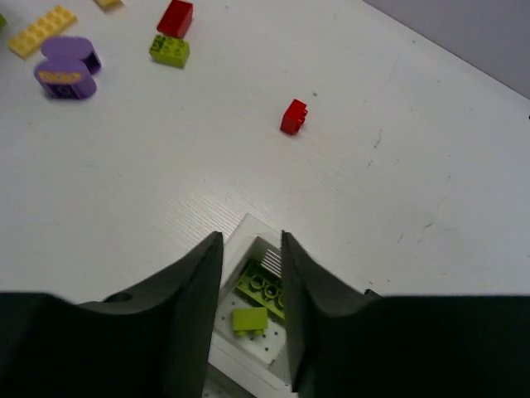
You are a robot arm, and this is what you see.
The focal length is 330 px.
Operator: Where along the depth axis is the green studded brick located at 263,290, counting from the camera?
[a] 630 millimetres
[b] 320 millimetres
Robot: b
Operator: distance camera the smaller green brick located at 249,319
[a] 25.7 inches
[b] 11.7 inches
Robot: b
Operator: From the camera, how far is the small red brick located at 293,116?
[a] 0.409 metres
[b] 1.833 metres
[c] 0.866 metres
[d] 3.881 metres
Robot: a
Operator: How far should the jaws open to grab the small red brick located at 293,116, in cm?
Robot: 2.6 centimetres
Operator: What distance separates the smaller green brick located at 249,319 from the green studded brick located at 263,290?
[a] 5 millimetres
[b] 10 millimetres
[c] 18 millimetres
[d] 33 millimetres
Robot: d
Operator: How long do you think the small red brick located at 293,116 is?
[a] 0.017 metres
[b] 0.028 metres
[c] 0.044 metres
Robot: c
